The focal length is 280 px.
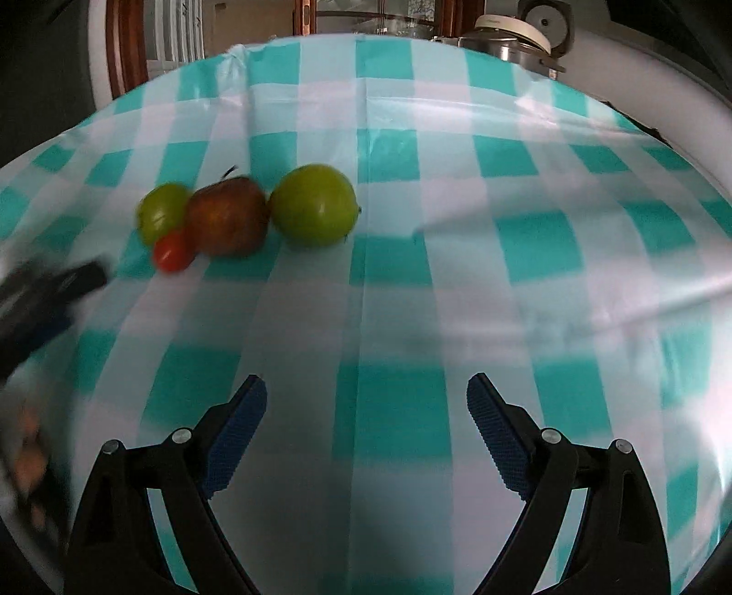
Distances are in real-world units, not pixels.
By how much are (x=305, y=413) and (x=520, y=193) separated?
223mm

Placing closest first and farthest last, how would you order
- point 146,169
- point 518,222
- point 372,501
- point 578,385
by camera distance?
point 372,501
point 578,385
point 518,222
point 146,169

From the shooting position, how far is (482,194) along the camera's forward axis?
0.208 m

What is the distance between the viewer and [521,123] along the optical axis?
214 mm

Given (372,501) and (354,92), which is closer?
(372,501)

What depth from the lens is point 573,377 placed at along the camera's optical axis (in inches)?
5.36

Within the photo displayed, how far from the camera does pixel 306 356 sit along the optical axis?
14.7cm

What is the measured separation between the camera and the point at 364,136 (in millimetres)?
225

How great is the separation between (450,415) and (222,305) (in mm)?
153

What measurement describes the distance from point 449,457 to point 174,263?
0.218m

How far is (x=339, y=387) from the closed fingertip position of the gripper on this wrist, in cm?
1.7

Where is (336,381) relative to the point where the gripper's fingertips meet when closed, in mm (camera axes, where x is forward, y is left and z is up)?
(9, 17, -3)

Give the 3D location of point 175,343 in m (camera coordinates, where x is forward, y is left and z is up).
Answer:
(0.147, 0.121, -0.025)

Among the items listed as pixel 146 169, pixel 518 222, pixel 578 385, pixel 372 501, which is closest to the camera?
pixel 372 501

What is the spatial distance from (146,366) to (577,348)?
0.278 m

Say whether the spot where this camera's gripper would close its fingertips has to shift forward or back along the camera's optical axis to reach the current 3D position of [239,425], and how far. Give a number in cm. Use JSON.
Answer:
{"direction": "back", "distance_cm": 5.0}

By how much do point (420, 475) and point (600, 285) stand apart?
16.2 cm

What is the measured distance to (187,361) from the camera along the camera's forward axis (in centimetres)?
13.9

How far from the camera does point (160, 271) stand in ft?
0.622

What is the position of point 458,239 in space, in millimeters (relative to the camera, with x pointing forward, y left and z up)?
(197, -67, 48)

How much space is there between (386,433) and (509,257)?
5.53 inches

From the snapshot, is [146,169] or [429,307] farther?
[146,169]

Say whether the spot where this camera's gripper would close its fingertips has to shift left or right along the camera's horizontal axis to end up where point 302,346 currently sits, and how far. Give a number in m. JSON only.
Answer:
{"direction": "left", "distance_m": 0.037}

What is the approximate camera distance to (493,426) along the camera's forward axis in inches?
3.29

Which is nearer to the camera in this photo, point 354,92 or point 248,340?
point 248,340

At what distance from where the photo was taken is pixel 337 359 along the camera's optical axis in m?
0.147

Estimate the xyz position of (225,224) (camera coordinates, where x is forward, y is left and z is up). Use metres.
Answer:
(0.164, 0.094, 0.053)
